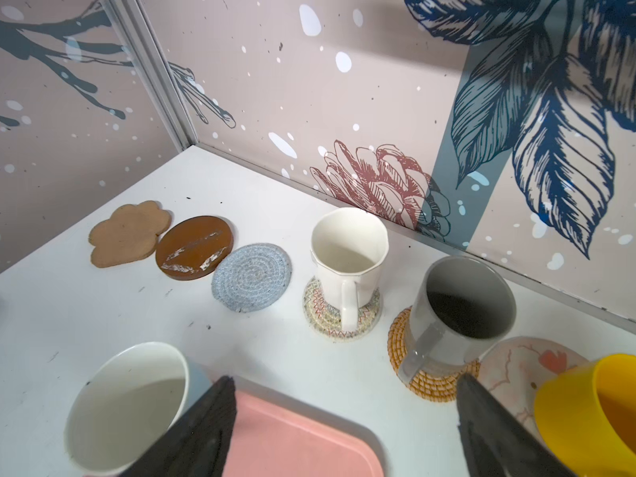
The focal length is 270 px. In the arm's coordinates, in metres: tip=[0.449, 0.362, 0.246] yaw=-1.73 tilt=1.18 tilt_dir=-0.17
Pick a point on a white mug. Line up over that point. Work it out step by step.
White mug: at (349, 237)
Spot straight below the gripper: (338, 449)
Gap right in the image ~ 0.010 m
Gap up in the image ~ 0.179 m
Image right, in the arm's axes = (cos(yaw), sin(yaw)) = (cos(-1.73), sin(-1.73)) = (-0.159, -0.987)
Image up, in the arm's axes = (-sin(yaw), cos(yaw)) = (0.987, -0.159)
Move = gap right * image right + gap up * image up = 0.010 * (-0.159, -0.987) + 0.179 * (0.987, -0.159) = (0.175, -0.038) m
New position = tip + move = (0.449, 0.362) + (0.175, -0.038) = (0.624, 0.324) m
Distance to move = sqrt(0.175**2 + (-0.038)**2) = 0.179 m
Lined up to begin with (within 0.02 m)? 0.179 >= 0.02, so no
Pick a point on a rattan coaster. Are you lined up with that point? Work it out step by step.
Rattan coaster: at (433, 388)
Spot straight below the gripper: (338, 449)
Gap right in the image ~ 0.106 m
Gap up in the image ~ 0.049 m
Image right, in the arm's axes = (cos(yaw), sin(yaw)) = (cos(-1.73), sin(-1.73)) = (-0.159, -0.987)
Image up, in the arm's axes = (-sin(yaw), cos(yaw)) = (0.987, -0.159)
Move = gap right * image right + gap up * image up = 0.106 * (-0.159, -0.987) + 0.049 * (0.987, -0.159) = (0.032, -0.112) m
New position = tip + move = (0.449, 0.362) + (0.032, -0.112) = (0.481, 0.250) m
Distance to move = sqrt(0.032**2 + (-0.112)**2) = 0.116 m
Lined up (within 0.02 m)? 0.116 >= 0.02, so no
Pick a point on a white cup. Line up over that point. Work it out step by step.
White cup: at (147, 384)
Spot straight below the gripper: (338, 449)
Gap right in the image ~ -0.182 m
Gap up in the image ~ 0.044 m
Image right, in the arm's axes = (cos(yaw), sin(yaw)) = (cos(-1.73), sin(-1.73)) = (-0.159, -0.987)
Image up, in the arm's axes = (-sin(yaw), cos(yaw)) = (0.987, -0.159)
Move = gap right * image right + gap up * image up = -0.182 * (-0.159, -0.987) + 0.044 * (0.987, -0.159) = (0.072, 0.173) m
New position = tip + move = (0.449, 0.362) + (0.072, 0.173) = (0.521, 0.535) m
Distance to move = sqrt(0.072**2 + 0.173**2) = 0.187 m
Lined up to begin with (within 0.02 m)? 0.187 >= 0.02, so no
